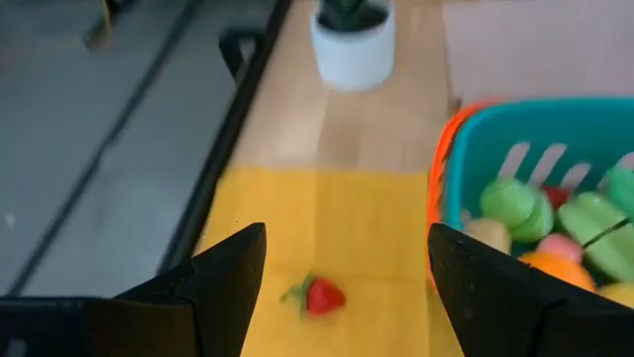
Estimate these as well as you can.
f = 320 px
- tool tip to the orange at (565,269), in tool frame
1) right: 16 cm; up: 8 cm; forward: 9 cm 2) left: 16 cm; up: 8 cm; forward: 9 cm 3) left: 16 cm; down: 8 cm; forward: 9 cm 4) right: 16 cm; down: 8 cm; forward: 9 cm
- 4
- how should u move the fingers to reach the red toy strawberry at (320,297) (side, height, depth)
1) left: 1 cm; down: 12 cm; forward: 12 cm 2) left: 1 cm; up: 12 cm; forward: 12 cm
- 1
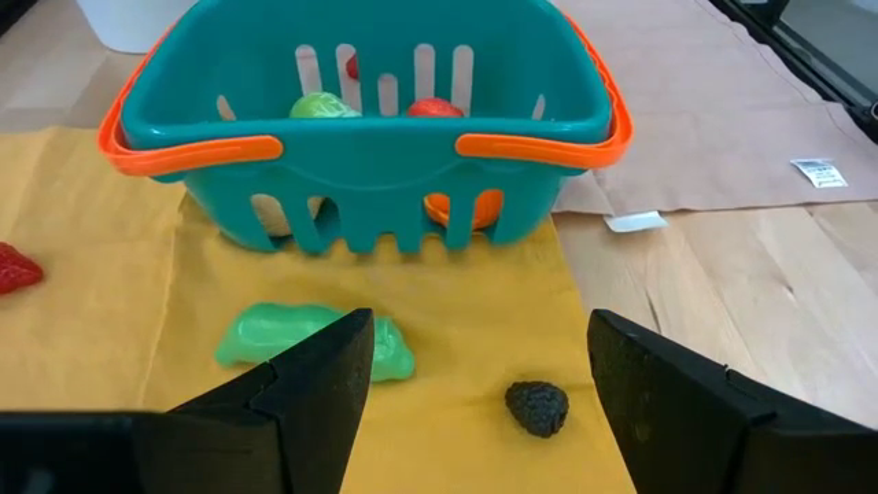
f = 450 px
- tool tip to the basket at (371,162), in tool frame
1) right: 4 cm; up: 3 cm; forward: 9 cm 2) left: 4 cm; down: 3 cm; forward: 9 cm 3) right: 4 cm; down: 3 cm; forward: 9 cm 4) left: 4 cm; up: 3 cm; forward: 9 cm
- 4
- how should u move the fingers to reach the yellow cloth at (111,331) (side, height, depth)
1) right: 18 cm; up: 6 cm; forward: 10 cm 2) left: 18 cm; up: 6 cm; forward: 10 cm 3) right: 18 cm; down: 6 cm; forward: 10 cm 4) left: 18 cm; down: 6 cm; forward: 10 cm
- 4
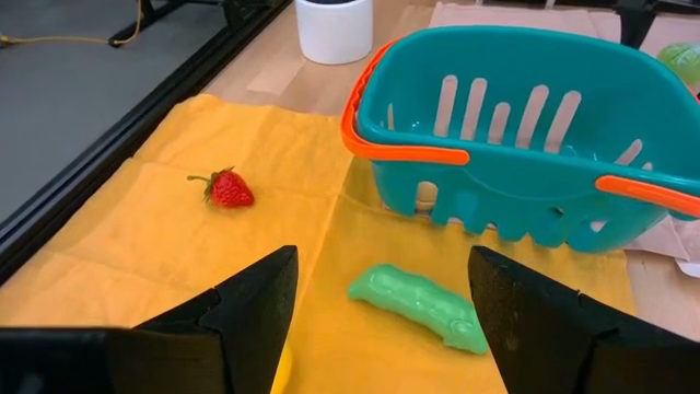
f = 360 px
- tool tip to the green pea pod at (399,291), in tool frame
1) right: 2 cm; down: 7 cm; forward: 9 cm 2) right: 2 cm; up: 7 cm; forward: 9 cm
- 1
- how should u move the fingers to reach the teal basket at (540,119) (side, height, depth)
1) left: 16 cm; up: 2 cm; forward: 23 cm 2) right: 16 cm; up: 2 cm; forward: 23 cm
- 2
